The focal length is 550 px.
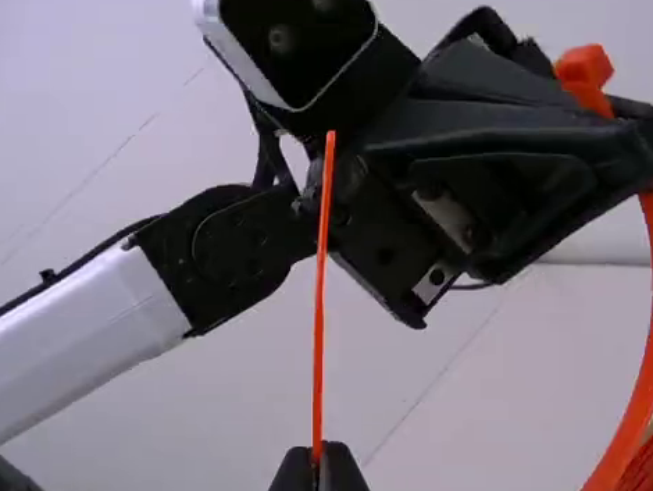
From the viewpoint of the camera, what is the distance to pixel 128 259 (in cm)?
24.1

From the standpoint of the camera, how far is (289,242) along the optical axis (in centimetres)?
25.0

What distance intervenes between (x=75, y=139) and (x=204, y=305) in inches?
24.75

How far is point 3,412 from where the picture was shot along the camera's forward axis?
0.249 meters

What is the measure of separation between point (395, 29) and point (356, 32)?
25.83 inches

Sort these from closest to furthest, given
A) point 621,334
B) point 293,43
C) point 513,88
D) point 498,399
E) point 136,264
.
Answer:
point 513,88
point 293,43
point 136,264
point 621,334
point 498,399

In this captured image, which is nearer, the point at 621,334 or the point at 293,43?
the point at 293,43

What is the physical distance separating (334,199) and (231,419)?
0.711 meters

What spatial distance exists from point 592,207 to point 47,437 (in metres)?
0.821

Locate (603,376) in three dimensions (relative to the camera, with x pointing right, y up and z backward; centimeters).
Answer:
(31.4, -14.8, -61.1)

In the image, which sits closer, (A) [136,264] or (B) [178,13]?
(A) [136,264]

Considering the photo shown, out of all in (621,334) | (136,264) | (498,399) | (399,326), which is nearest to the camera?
(136,264)

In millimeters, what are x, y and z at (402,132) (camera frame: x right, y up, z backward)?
(22, 32, -158)

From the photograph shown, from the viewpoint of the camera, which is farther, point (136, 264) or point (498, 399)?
point (498, 399)

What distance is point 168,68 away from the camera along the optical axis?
2.638 feet

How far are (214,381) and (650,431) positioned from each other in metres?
0.563

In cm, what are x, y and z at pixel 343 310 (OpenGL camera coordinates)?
(2.7, -10.3, -85.7)

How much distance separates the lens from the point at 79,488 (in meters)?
0.757

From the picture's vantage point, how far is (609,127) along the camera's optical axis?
112mm

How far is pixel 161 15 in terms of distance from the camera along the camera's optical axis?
2.635 ft

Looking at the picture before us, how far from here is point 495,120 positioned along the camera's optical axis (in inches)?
5.32

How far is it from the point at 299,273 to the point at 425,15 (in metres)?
0.396

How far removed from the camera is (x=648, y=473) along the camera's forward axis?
0.460 m
